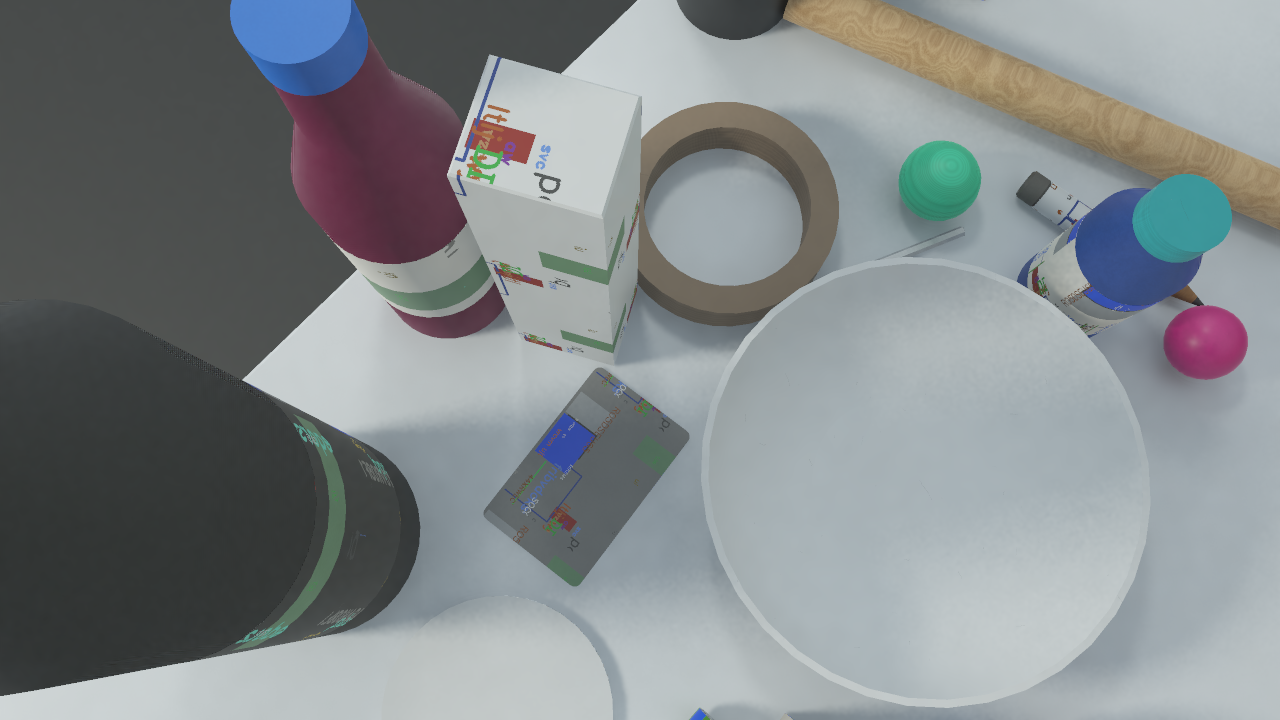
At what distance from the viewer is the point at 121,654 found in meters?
0.225

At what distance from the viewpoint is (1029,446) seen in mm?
455

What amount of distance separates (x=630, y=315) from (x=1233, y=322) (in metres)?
0.265

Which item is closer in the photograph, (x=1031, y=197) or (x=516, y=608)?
(x=516, y=608)

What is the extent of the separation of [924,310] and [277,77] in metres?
0.295

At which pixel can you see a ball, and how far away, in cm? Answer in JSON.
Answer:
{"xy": [939, 180], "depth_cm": 45.6}

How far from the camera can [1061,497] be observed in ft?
1.456

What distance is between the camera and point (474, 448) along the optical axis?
464mm

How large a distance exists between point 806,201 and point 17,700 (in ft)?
1.343

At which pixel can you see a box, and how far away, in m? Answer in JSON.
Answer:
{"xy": [555, 202], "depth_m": 0.279}

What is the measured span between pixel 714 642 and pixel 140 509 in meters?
0.287

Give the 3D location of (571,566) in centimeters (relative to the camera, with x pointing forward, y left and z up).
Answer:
(45.3, 3.0, -9.1)

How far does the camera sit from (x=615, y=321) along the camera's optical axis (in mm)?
410

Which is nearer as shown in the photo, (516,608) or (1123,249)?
(1123,249)

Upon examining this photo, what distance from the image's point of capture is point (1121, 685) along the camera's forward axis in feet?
1.461

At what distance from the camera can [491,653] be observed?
44.2 centimetres

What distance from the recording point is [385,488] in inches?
15.84

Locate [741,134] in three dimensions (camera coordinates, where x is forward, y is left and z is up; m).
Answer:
(0.478, -0.047, 0.105)

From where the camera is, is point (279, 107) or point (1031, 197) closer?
point (1031, 197)
